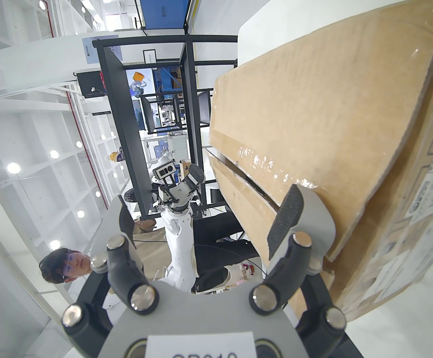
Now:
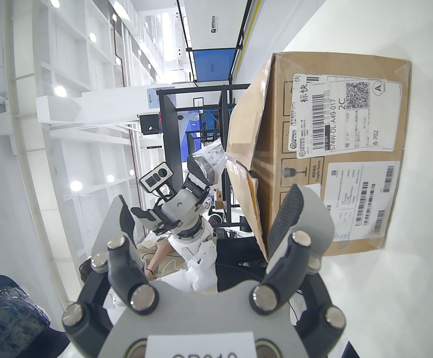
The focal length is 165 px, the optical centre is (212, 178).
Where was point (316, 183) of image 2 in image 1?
[403, 251]
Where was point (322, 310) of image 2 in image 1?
on the gripper
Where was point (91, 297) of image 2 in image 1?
on the gripper
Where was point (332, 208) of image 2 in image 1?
[401, 269]
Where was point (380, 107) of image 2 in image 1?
out of view
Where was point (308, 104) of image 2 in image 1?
out of view
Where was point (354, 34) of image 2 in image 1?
out of view
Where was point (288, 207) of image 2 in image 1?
on the gripper
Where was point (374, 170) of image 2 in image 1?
out of view
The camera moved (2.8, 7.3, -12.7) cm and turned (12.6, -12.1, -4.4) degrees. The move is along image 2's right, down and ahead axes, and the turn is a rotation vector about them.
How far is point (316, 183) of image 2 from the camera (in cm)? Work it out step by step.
Match in image 1: (403, 251)
Lens distortion: too large to triangulate
Depth by eye ≈ 18.6 cm
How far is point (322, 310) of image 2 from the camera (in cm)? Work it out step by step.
Match in image 1: it moves with the camera, so can't triangulate
Depth by eye ≈ 6.3 cm
